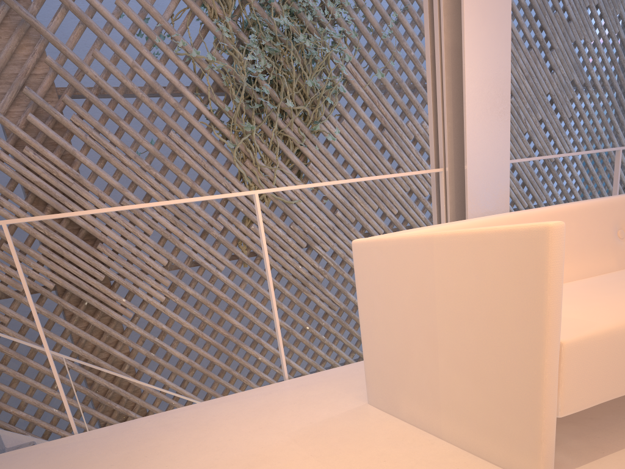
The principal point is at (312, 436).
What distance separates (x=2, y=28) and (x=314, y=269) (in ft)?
5.54

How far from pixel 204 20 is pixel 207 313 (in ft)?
4.33

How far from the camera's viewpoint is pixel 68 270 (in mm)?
2379

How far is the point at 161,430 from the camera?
1164 mm

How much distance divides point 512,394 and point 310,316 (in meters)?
2.46

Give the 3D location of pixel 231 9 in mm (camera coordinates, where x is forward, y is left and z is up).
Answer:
(2329, 375, 1980)

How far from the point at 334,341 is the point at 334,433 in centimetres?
228

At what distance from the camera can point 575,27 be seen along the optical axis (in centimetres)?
344

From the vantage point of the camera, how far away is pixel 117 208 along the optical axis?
1130 millimetres

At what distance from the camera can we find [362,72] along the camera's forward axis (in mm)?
2757

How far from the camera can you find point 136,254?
2430 mm

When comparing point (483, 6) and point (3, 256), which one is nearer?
point (483, 6)

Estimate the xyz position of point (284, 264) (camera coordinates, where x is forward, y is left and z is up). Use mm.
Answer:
(2823, 160, 965)

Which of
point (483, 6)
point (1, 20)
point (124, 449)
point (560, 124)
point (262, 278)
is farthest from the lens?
point (560, 124)

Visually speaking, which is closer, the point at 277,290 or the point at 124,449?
the point at 124,449

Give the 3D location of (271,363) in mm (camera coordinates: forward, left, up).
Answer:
(2947, 242, 431)

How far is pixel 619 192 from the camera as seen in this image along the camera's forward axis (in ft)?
13.6

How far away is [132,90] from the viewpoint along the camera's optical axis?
7.37 feet

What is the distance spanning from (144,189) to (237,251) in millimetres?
527

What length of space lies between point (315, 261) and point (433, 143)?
5.02 feet

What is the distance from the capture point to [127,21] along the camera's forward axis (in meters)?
3.34

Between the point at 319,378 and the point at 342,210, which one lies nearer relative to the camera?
the point at 319,378

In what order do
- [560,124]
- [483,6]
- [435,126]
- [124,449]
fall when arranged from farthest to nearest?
[560,124] → [435,126] → [483,6] → [124,449]
